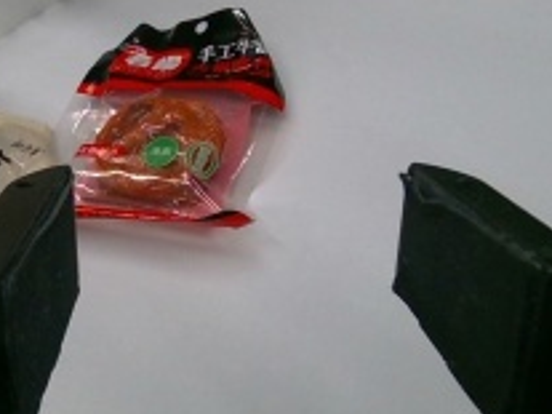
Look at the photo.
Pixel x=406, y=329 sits 0.221 meters from the camera.
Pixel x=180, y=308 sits 0.230 meters from the camera.
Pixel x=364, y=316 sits 0.225 meters from the camera.
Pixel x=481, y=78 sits 0.307 meters from the camera.
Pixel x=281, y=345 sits 0.218 meters from the camera.
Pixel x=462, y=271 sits 0.088 meters from the camera.
